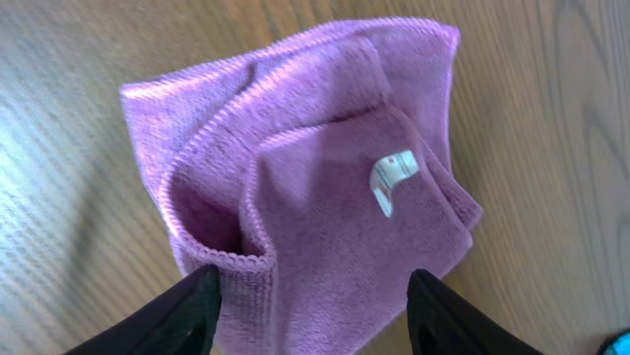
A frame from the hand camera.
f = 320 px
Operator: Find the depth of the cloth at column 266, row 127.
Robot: approx. 15.1 centimetres
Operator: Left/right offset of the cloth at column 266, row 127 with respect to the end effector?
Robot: left: 2.2 centimetres
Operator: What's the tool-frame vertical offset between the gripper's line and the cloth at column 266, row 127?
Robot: up: 2.9 centimetres
